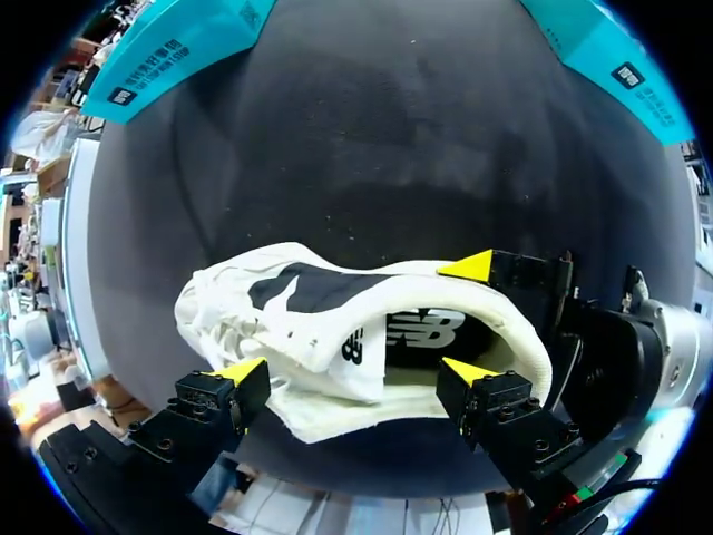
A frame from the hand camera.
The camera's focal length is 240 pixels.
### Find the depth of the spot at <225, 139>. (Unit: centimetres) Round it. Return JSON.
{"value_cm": 20}

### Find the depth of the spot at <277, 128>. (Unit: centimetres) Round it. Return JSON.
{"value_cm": 19}

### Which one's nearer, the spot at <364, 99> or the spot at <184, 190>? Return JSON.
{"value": "spot at <364, 99>"}

